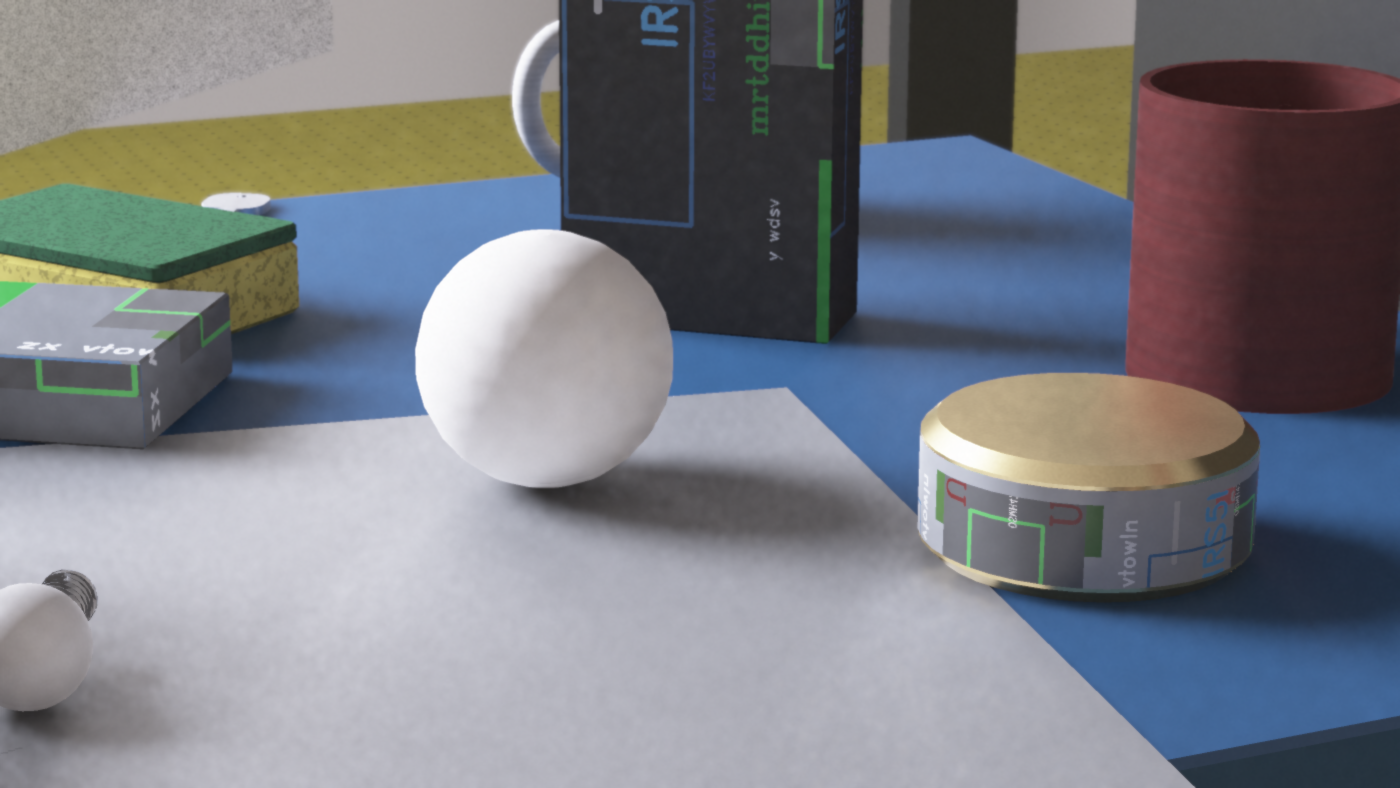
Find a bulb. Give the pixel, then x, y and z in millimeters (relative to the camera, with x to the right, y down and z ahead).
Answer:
(45,639), at (-141, 53, 629)

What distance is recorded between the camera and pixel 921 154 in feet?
3.890

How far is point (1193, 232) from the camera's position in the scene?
0.850 metres

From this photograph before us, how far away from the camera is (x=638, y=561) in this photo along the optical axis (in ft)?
2.409

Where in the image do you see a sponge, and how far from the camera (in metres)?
[151,248], 0.914 metres

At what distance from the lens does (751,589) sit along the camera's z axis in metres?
0.716

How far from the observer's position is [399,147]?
5.104 metres

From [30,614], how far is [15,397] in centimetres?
20.0

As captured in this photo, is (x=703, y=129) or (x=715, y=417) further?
(x=703, y=129)

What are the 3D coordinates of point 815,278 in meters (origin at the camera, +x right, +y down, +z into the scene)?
(0.036, -0.036, 0.916)

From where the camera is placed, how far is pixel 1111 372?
895 mm

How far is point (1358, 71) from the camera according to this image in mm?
889

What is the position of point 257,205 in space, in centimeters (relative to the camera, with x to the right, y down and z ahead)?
(-16.4, -7.0, 108.0)

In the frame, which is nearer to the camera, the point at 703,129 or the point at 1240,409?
the point at 1240,409

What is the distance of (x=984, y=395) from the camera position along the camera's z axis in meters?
0.752

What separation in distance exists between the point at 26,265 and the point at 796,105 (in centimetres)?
24.9

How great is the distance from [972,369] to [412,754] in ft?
1.057

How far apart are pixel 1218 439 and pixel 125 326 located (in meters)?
0.321

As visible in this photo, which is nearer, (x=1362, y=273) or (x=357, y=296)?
(x=1362, y=273)
